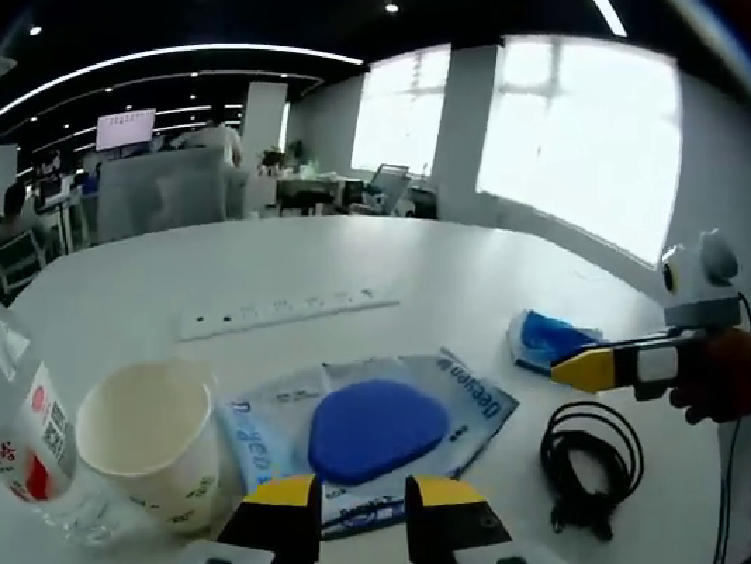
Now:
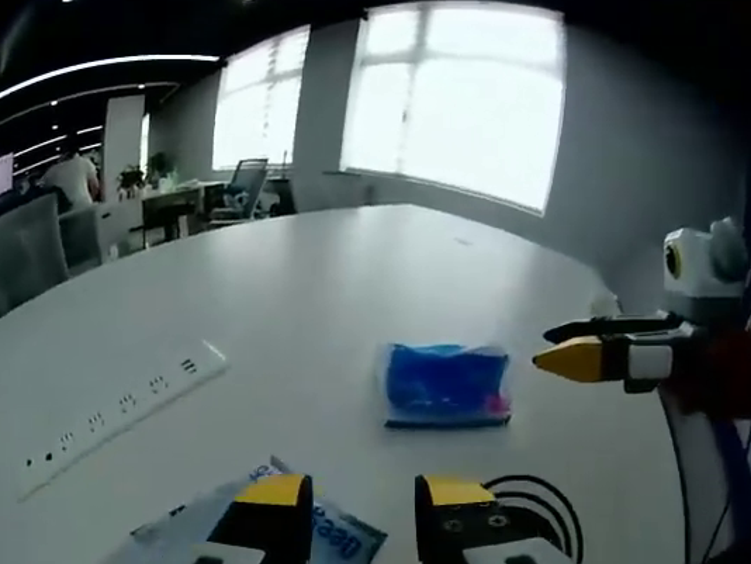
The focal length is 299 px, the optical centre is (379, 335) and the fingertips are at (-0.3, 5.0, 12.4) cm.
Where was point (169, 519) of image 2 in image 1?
[362, 364]
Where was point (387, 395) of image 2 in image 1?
[521, 340]
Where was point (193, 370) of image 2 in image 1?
[368, 297]
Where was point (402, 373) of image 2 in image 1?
[533, 331]
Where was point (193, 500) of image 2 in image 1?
[379, 358]
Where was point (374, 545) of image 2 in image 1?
[510, 409]
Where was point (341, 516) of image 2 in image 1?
[490, 386]
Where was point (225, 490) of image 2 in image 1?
[405, 359]
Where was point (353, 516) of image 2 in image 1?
[499, 388]
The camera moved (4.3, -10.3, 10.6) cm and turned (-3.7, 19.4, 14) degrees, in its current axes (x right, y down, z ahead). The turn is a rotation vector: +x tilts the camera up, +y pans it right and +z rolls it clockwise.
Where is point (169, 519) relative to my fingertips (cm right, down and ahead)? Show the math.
In image 1: (362, 364)
Lens distortion: too large to triangulate
Depth by eye: about 14.2 cm
Right of the camera: about -15.0 cm
Down from the camera: about 13.2 cm
Offset = (right, down, depth) - fingertips = (-15.0, 13.2, 14.2) - (-0.3, 5.0, 12.4) = (-14.7, 8.2, 1.8) cm
Between the fingers? no
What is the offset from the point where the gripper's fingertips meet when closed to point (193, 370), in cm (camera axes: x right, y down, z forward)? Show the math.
In image 1: (368, 297)
Lens distortion: too large to triangulate
Depth by eye: about 29.0 cm
Right of the camera: about -21.1 cm
Down from the camera: about 4.0 cm
Offset = (right, down, depth) - fingertips = (-21.1, 4.0, 29.0) - (-0.3, 5.0, 12.4) = (-20.8, -1.0, 16.6) cm
Between the fingers? no
